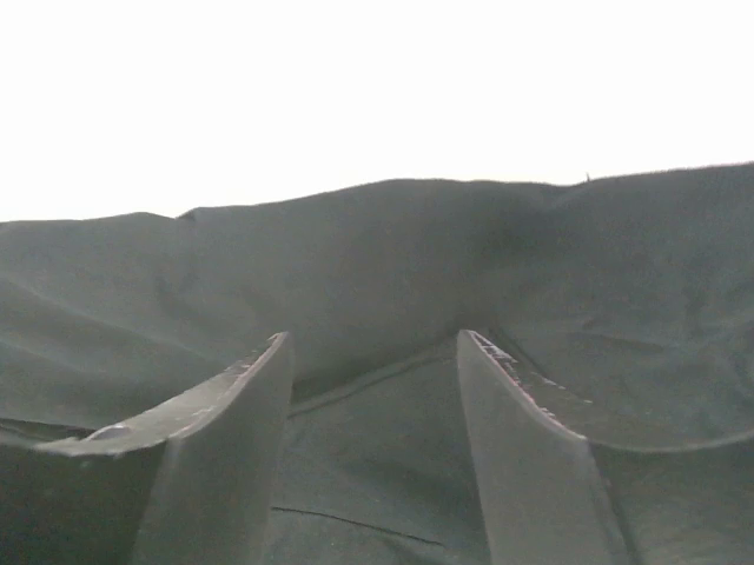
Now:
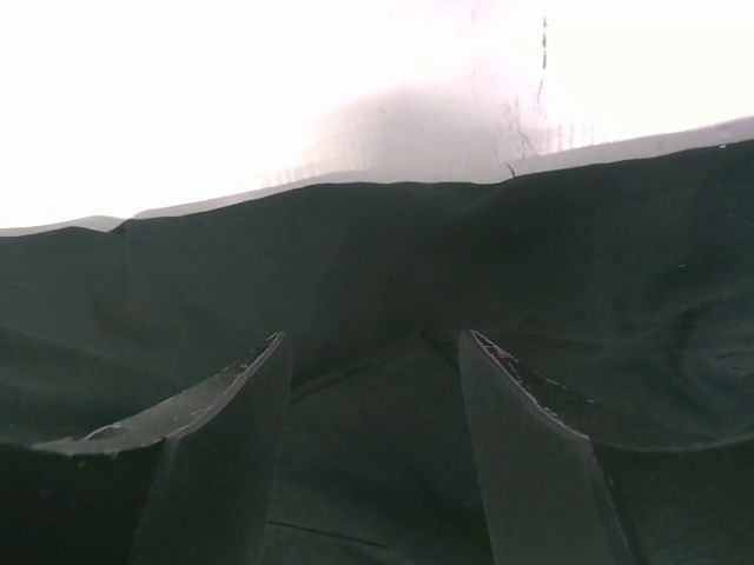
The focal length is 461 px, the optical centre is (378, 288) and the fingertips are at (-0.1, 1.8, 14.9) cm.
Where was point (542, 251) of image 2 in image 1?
[614, 253]
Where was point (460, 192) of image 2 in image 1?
[537, 191]
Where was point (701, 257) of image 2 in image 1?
out of view
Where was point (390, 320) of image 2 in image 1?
[456, 315]
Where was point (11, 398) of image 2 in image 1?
[61, 379]
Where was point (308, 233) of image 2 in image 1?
[382, 227]
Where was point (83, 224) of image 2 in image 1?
[152, 211]
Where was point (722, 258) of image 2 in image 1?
out of view
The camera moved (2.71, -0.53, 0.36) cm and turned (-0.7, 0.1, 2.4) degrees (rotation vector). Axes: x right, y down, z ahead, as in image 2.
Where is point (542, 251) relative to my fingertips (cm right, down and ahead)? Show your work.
In image 1: (614, 253)
Lens distortion: small
Corrected for the turn = (614, 253) rotated by (0.7, -0.1, -2.4) degrees = (611, 238)
Shift in x = 611 − 542 = 69 px
Pixels from centre = 611 − 378 = 233 px
Depth = (focal length × move right − pixels from centre × move ahead) / shift = (461 × 2.71 − 233 × 0.36) / 69 = (1249.31 − 83.88) / 69 = 1165.43 / 69 = 16.9 cm
Right of the camera = (x − centre x) × depth / focal length = (542 − 378) × 16.9 / 461 = 6.0 cm
Down from the camera = (y − centre y) × depth / focal length = (251 − 288) × 16.9 / 461 = -1.4 cm
From the fingertips = (right, down, depth) − fingertips = (6.0, -1.4, 16.9) − (-0.1, 1.8, 14.9) = (6.1, -3.2, 2.0) cm
Between the fingers? no
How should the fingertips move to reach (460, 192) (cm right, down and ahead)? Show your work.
In image 1: (537, 191)
Lens distortion: small
Corrected for the turn = (537, 191) rotated by (0.7, -0.1, -2.4) degrees = (532, 179)
Shift in x = 532 − 460 = 72 px
Pixels from centre = 532 − 378 = 154 px
Depth = (focal length × move right − pixels from centre × move ahead) / shift = (461 × 2.71 − 154 × 0.36) / 72 = (1249.31 − 55.44) / 72 = 1193.87 / 72 = 16.6 cm
Right of the camera = (x − centre x) × depth / focal length = (460 − 378) × 16.6 / 461 = 3.0 cm
Down from the camera = (y − centre y) × depth / focal length = (192 − 288) × 16.6 / 461 = -3.5 cm
From the fingertips = (right, down, depth) − fingertips = (3.0, -3.5, 16.6) − (-0.1, 1.8, 14.9) = (3.1, -5.3, 1.7) cm
Between the fingers? no
